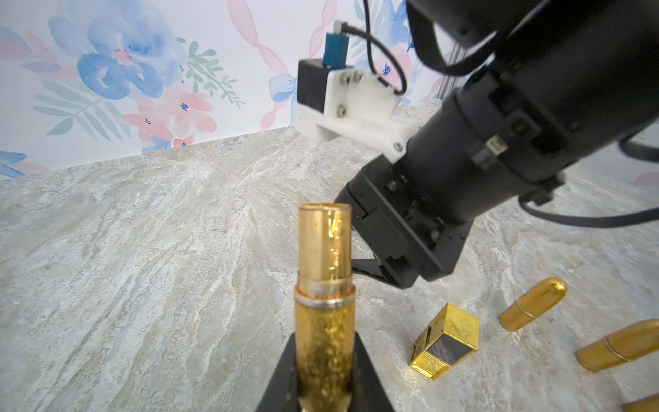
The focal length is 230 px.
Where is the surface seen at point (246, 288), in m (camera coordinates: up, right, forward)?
(-0.082, -0.086, 0.253)

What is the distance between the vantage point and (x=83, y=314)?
224mm

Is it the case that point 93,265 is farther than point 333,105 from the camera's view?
Yes

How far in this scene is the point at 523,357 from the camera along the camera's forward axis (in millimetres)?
220

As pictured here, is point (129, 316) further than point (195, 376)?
Yes

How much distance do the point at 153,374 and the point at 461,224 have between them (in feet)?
0.854

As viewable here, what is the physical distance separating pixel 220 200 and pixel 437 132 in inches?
12.47

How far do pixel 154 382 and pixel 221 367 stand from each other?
5.2 centimetres

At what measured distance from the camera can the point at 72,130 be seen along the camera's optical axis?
38.0 centimetres

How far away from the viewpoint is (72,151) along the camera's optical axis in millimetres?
395

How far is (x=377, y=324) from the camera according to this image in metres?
0.234

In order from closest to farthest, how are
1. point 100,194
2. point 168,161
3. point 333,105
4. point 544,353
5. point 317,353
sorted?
point 317,353 < point 333,105 < point 544,353 < point 100,194 < point 168,161

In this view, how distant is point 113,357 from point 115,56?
0.400m

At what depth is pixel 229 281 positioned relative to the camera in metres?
0.257

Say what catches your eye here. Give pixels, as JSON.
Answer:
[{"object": "uncapped lipstick", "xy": [324, 245]}]

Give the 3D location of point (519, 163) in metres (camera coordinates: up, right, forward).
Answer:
(0.017, 0.080, 0.095)

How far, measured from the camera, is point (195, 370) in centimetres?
19.8

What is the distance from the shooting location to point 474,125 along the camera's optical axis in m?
0.101
